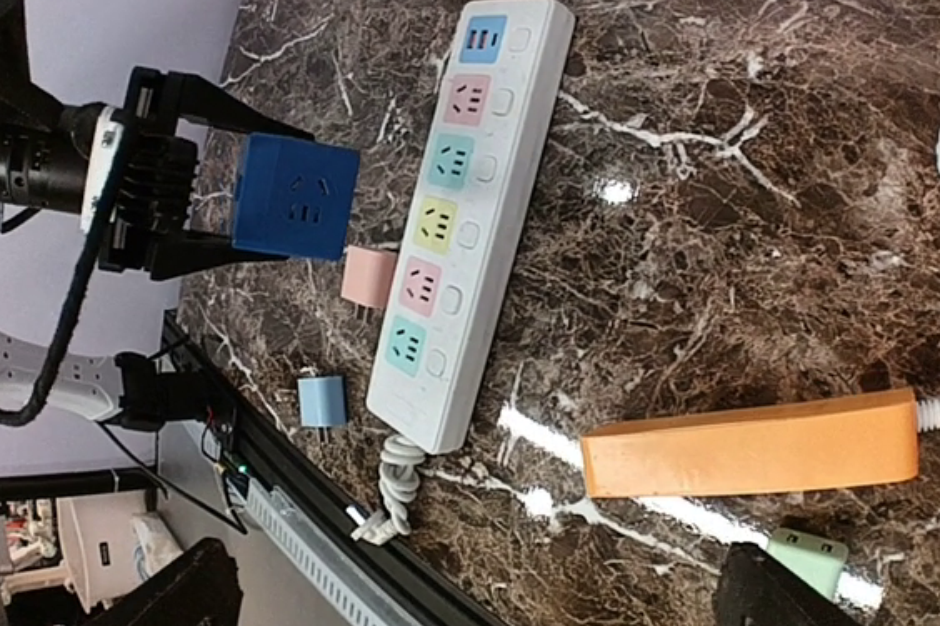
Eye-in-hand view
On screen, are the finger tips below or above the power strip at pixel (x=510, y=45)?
Below.

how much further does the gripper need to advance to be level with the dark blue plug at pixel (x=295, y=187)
About 8.1 inches.

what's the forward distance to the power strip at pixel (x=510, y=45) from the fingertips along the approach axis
About 11.9 inches.

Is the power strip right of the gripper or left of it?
Right.

